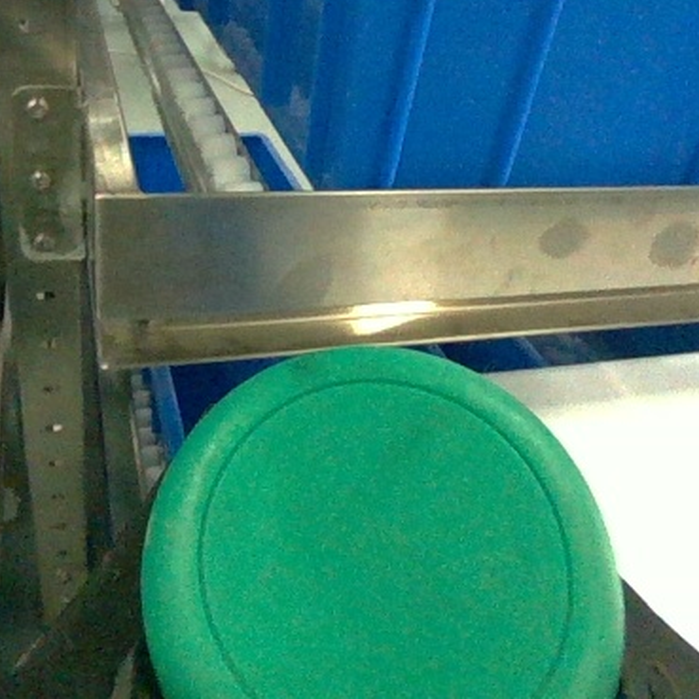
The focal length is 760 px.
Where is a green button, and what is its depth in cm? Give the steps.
Location: (376, 529)
Edge pixels: (150, 523), (601, 523)
Size in pixels = 601 − 150 = 451 px
Real size ≈ 3.9 cm
Distance = focal length × real size / size in pixels = 760 × 3.9 / 451 = 6.6 cm
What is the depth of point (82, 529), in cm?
72.2
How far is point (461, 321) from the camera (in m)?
0.432
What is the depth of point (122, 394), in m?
1.050
